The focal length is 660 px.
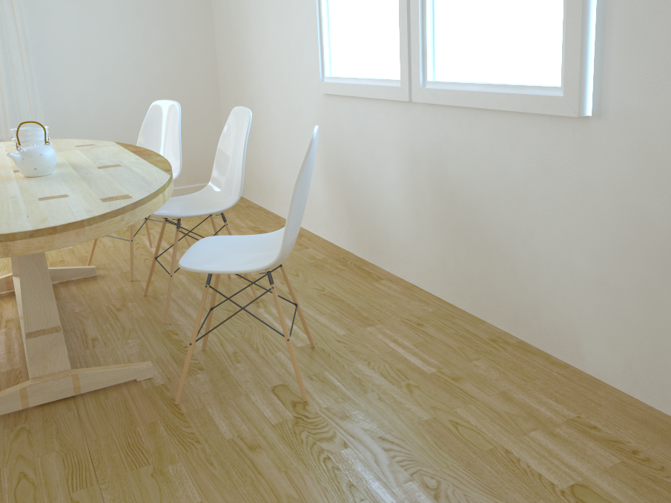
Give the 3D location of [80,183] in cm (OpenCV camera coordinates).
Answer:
(-91, -24, 232)

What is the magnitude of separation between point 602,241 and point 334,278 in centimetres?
150

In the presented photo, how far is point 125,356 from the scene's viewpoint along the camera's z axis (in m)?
2.64

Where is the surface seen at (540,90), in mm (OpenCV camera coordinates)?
(704, -556, 2228)

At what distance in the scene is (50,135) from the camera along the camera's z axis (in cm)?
479

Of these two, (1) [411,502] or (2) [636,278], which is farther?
(2) [636,278]

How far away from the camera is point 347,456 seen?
1.96 metres

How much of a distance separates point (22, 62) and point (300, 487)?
13.0ft

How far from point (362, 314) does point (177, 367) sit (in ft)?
2.75

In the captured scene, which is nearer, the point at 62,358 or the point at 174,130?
the point at 62,358

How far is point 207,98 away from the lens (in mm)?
5278

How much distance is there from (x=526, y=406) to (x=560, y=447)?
22 cm

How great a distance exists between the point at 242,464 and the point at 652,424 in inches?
48.6

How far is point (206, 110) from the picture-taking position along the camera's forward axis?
5.30m

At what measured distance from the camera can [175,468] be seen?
6.37 ft

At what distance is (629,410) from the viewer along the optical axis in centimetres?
213

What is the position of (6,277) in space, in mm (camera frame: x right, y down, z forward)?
(-1683, 131, 3357)

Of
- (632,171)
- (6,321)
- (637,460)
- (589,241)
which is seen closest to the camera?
(637,460)

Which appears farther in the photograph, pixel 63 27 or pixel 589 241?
pixel 63 27

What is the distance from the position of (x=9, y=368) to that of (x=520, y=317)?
6.56ft

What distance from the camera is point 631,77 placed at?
194cm

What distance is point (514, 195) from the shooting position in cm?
249

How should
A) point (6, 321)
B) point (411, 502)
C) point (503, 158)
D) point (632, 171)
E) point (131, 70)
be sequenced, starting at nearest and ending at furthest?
point (411, 502)
point (632, 171)
point (503, 158)
point (6, 321)
point (131, 70)
